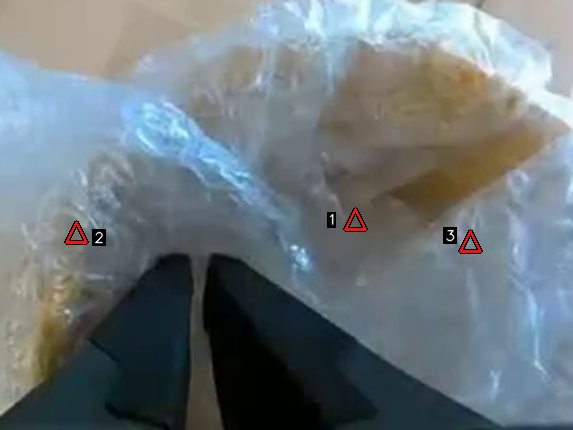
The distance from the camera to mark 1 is 12.0 cm.
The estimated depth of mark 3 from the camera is 11.8 cm.
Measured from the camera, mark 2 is 10.4 cm away.
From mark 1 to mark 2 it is 4.8 cm.
